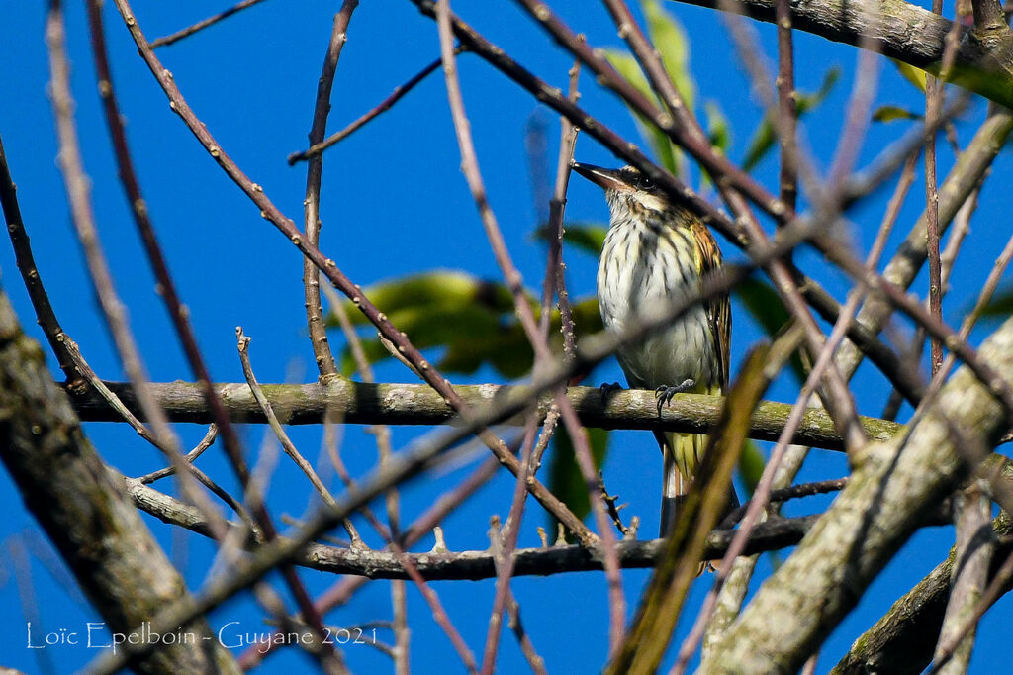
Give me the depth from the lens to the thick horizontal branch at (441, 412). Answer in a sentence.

The depth is 66.2cm.

